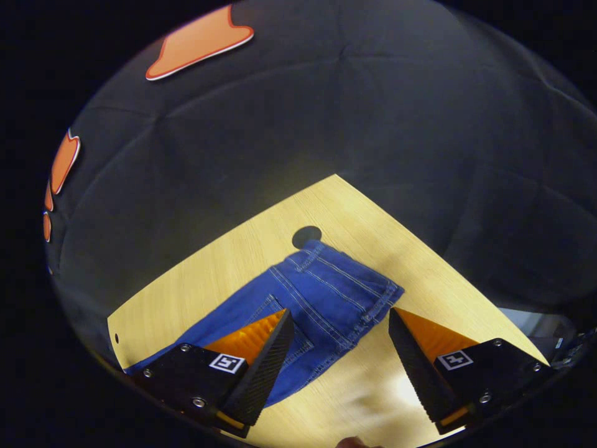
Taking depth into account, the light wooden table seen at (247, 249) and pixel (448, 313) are 32.9 cm apart.
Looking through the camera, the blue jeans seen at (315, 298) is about 23.3 cm away.
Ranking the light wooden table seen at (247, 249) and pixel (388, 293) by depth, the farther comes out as the light wooden table seen at (247, 249).
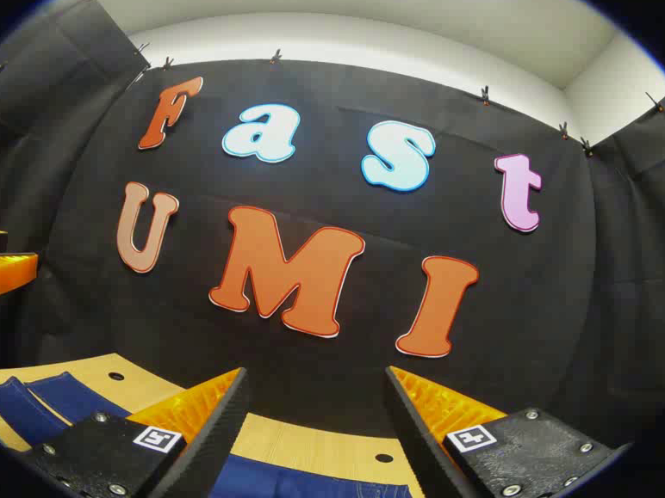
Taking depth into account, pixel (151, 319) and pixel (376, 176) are 80.9 cm apart.
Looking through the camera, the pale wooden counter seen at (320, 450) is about 54.2 cm away.
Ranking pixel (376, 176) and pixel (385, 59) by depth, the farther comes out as pixel (385, 59).
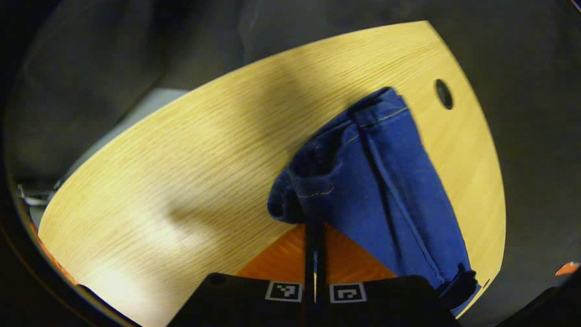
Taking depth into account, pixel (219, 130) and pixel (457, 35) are 46.9 cm apart.
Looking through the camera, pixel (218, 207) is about 14.8 cm away.
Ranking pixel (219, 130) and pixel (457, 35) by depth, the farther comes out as pixel (457, 35).
